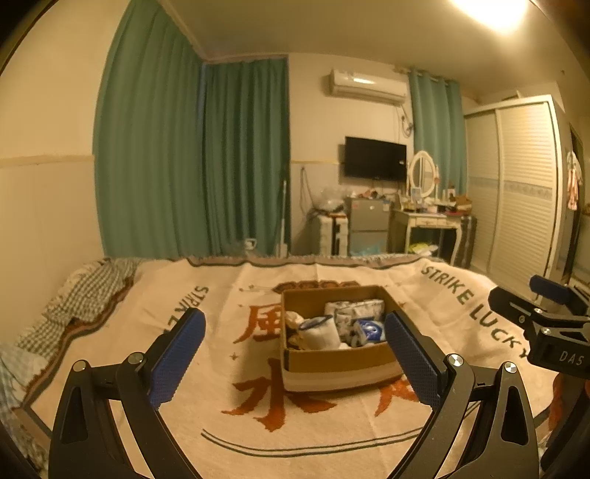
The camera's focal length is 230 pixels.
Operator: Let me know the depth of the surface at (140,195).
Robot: 111 cm
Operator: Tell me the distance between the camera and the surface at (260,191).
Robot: 230 cm
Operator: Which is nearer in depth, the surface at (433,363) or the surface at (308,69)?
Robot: the surface at (433,363)
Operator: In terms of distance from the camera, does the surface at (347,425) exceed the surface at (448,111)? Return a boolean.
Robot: false
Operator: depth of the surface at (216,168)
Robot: 219 cm
